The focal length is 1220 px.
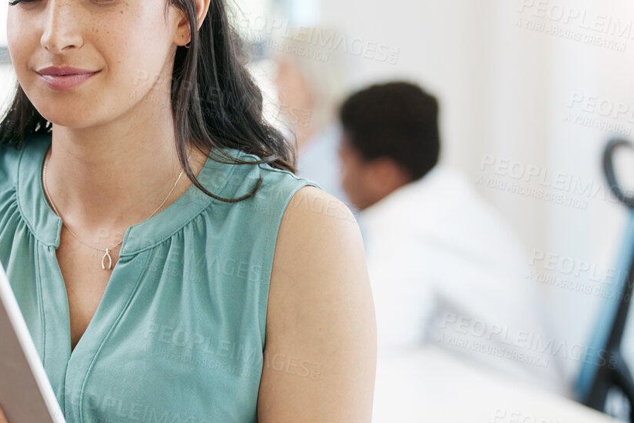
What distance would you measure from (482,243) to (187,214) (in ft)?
6.39

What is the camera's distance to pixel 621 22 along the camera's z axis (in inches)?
189

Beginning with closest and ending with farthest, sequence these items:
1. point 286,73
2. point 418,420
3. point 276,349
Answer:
point 276,349 < point 418,420 < point 286,73

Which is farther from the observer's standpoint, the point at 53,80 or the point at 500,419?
the point at 500,419

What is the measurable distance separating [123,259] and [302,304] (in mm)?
216

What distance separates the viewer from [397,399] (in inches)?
99.0

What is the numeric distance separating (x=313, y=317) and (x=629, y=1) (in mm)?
3845

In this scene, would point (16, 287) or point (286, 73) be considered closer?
point (16, 287)

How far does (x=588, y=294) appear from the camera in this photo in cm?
504

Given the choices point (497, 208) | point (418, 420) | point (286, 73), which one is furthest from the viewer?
point (497, 208)

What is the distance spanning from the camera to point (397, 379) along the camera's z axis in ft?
8.81

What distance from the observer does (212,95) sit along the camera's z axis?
1434 mm

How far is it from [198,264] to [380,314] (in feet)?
5.58

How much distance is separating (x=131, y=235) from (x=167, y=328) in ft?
0.43

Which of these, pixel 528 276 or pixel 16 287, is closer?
pixel 16 287

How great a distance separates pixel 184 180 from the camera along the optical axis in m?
1.37

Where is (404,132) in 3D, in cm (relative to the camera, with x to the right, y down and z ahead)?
(23, -21, 330)

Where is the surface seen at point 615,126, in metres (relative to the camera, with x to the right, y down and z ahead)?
(1.12, -0.32, 4.82)

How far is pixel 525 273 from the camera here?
3.30 meters

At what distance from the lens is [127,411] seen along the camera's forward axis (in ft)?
4.01

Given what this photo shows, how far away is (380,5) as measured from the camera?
18.2 feet

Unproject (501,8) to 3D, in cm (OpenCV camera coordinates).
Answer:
(78, -86, 536)

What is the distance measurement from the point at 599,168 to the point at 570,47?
494 millimetres
